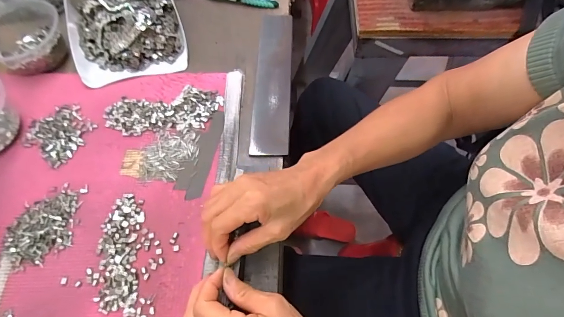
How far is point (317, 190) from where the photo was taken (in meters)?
0.317

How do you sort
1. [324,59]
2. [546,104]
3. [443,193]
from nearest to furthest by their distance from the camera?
[546,104] < [443,193] < [324,59]

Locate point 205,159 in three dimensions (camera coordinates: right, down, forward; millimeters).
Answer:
(-95, 1, 404)

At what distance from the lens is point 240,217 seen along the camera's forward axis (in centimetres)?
29.1

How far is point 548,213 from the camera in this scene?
23.5 cm

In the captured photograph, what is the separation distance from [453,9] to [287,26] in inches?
11.78

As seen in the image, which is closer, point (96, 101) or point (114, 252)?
point (114, 252)

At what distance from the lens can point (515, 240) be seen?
257mm

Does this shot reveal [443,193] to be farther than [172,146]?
Yes

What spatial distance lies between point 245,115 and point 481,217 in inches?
11.60

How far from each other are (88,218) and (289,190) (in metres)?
0.241

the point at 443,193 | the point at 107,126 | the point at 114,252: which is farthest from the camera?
the point at 443,193

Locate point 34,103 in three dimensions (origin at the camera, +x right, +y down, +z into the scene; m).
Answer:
(-0.335, -0.075, 0.445)

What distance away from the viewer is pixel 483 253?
28.6cm

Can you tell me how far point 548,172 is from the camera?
25.1 centimetres

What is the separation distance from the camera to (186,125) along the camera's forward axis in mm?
422

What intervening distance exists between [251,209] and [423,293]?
266mm

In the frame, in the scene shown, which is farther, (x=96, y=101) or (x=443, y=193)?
(x=443, y=193)

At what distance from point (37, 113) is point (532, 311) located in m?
0.566

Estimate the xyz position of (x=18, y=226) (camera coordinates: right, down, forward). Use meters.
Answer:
(-0.291, 0.075, 0.364)

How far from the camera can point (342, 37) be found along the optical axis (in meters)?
0.917

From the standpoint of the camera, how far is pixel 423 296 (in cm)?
40.9

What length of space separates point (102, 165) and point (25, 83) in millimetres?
186
